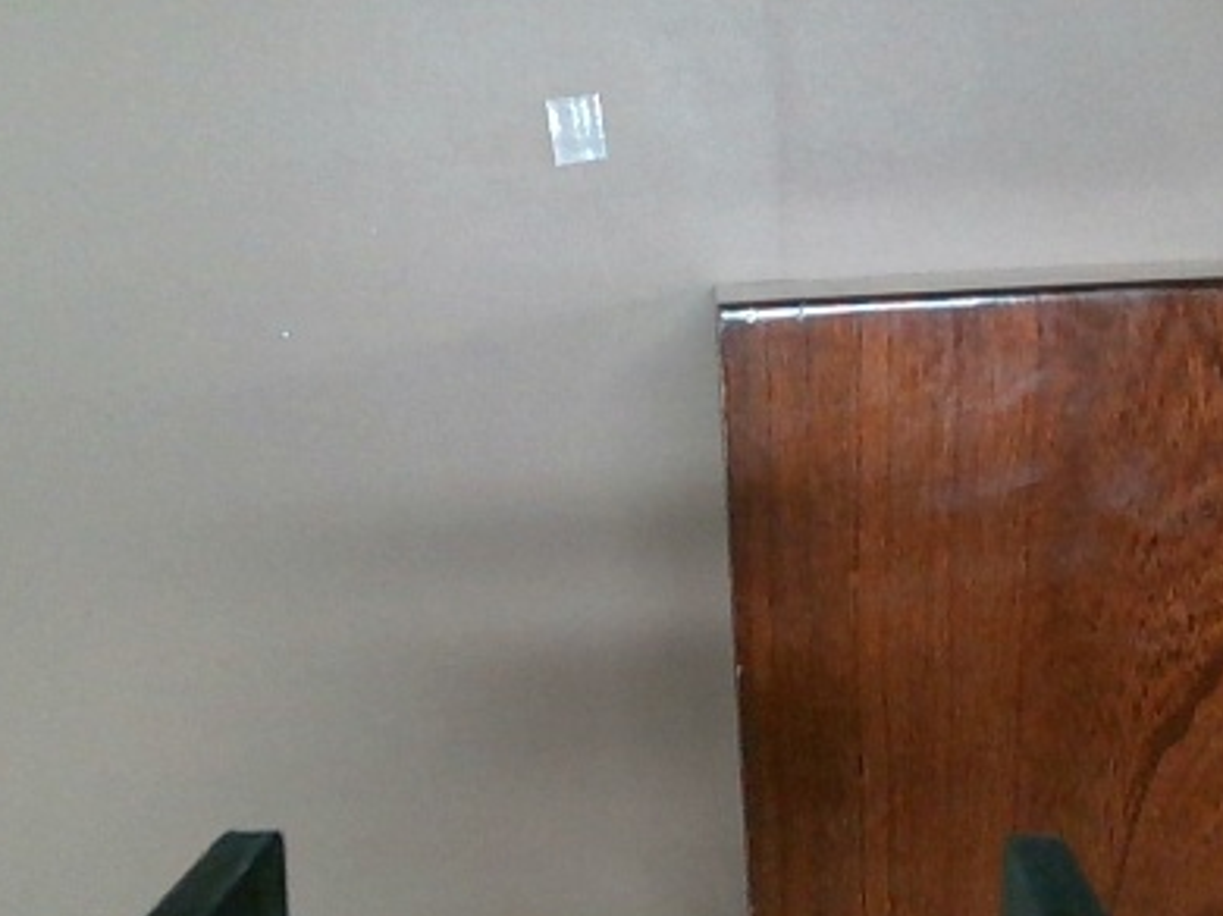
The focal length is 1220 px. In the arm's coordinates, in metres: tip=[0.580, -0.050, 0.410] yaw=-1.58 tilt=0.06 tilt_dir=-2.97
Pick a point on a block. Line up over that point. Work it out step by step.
Block: at (1146, 572)
Going straight down, the gripper lands at: (690, 411)
Gap right in the picture ≈ 0.143 m
Gap up in the picture ≈ -0.023 m
Picture right, in the arm's axes = (cos(yaw), sin(yaw)) = (cos(-1.58), sin(-1.58)) = (-0.009, -1.000)
Picture up, in the arm's axes = (-sin(yaw), cos(yaw)) = (1.000, -0.009)
Move = gap right × picture right + gap up × picture up = 0.143 × (-0.009, -1.000) + (-0.023) × (1.000, -0.009) = (-0.024, -0.143) m
Target = tip + move = (0.580, -0.050) + (-0.024, -0.143) = (0.556, -0.193) m
Distance to move = √((-0.024)² + (-0.143)²) = 0.145 m
Already lined up (within 0.02 m)? 0.145 ≥ 0.02, so no
